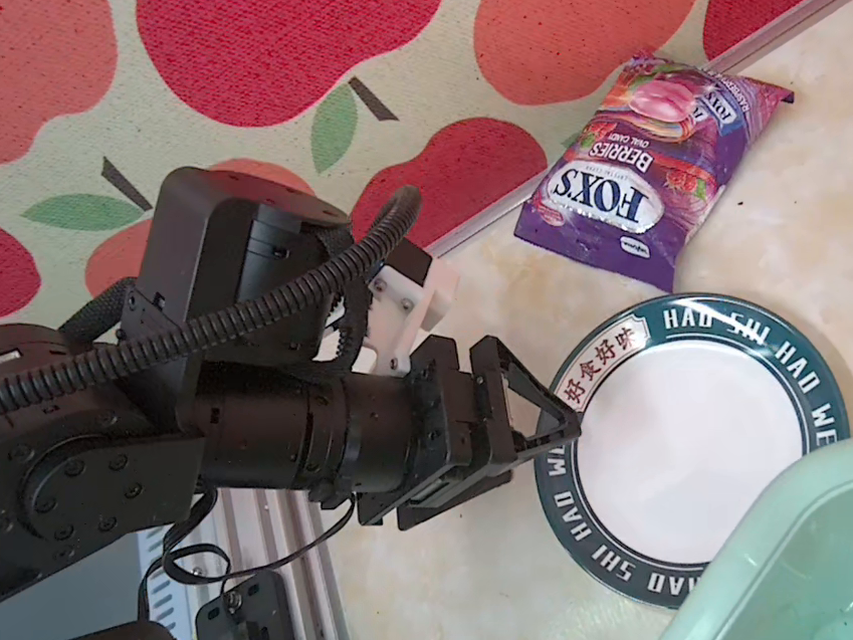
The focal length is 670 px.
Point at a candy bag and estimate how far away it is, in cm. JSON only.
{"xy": [619, 205], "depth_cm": 45.8}
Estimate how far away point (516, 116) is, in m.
0.535
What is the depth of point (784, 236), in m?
0.439
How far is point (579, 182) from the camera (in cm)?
47.8
